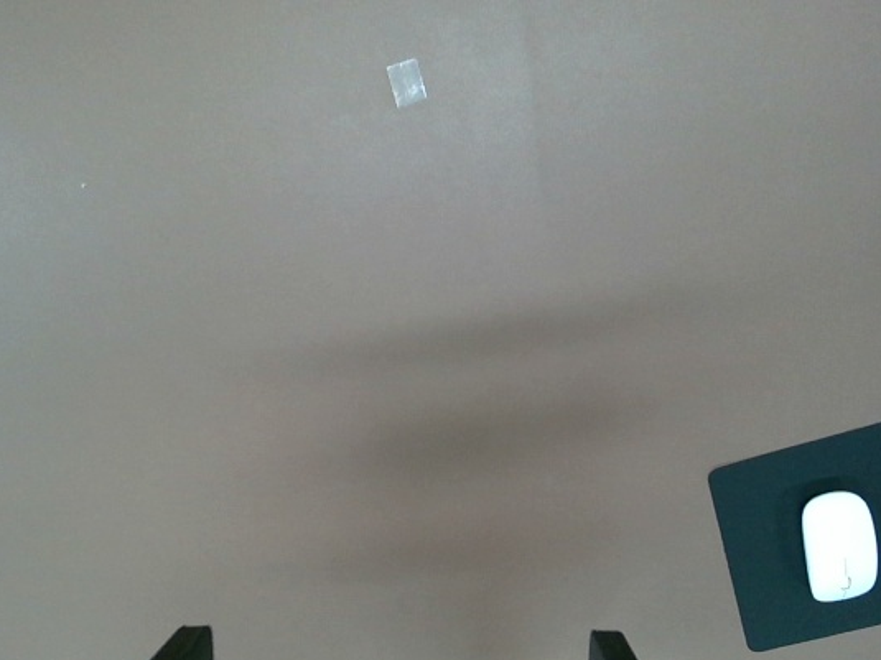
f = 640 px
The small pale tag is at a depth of 48.4 cm.
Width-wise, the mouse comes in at 6.3 cm.
